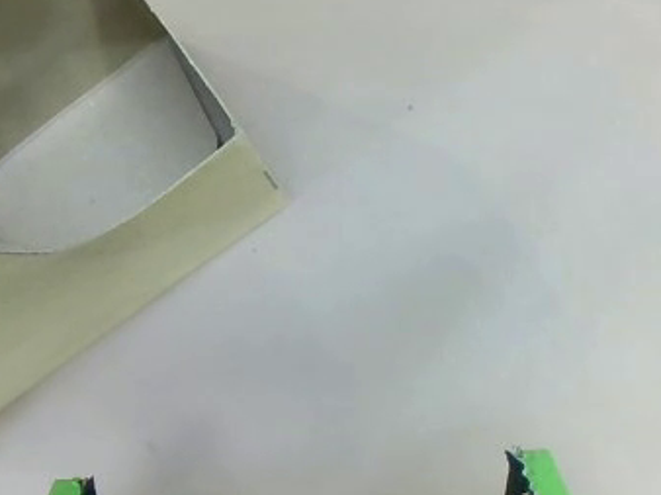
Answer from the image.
Q: How far apart are the point at (489, 417) and the point at (221, 57) in real space, point to point? Tell me briefly.
A: roughly 16.4cm
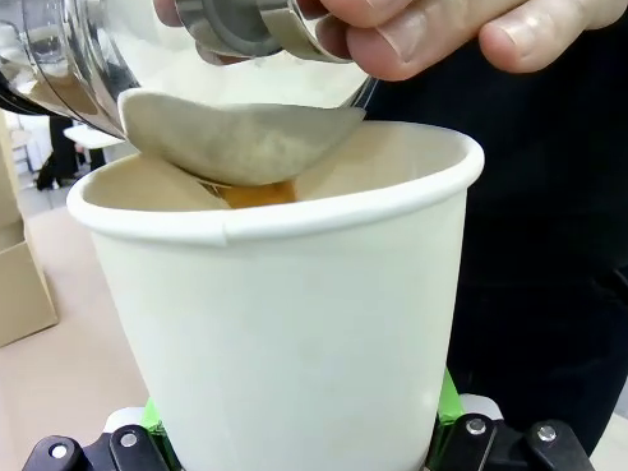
Q: How far apart are the cup at (289, 324) and the point at (118, 469) in real space, point to point? Tell me briefly.
A: roughly 5.5cm
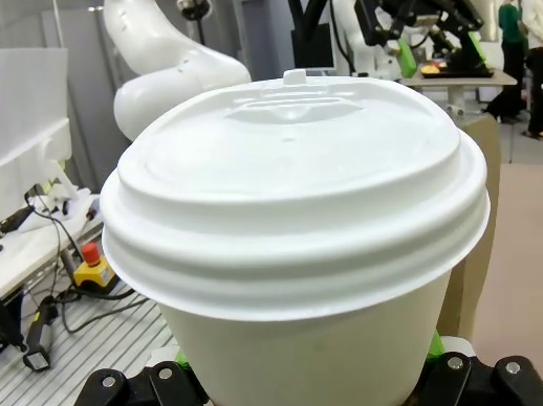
Q: How far apart are the point at (123, 73) and the cup at (305, 266) in real space, point to point? Tell me briefly.
A: roughly 384.2cm
